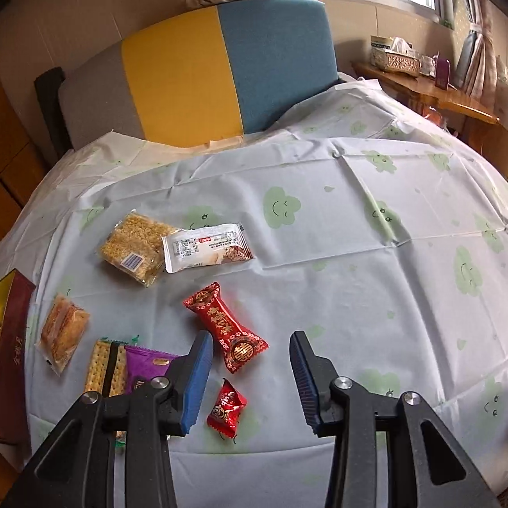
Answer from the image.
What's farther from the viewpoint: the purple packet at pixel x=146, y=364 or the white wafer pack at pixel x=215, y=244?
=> The white wafer pack is the more distant one.
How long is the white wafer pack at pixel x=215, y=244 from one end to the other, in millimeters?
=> Somewhere around 87 millimeters.
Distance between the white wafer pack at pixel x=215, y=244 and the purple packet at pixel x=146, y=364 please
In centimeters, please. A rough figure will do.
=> Roughly 13 centimeters.
